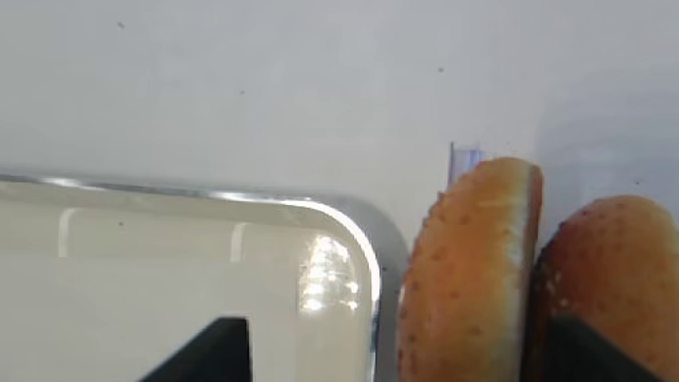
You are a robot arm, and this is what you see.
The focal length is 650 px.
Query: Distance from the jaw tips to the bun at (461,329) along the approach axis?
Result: 7 millimeters
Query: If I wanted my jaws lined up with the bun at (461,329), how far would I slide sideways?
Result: right: 13 millimeters
